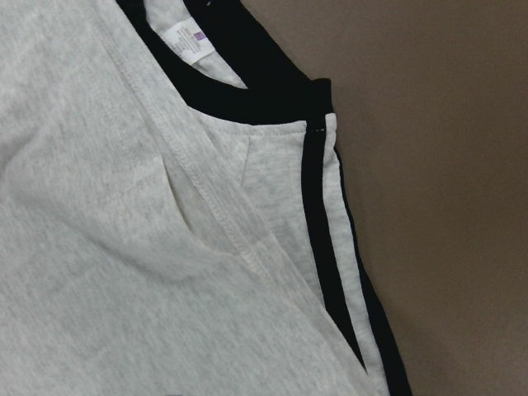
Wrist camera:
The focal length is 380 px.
To pick up the small label at 184,37, how wide is it across?
0.020 metres
what depth is the small label at 184,37 at
(A) 0.224 metres
(B) 0.128 metres
(C) 0.073 metres
(D) 0.394 metres
A
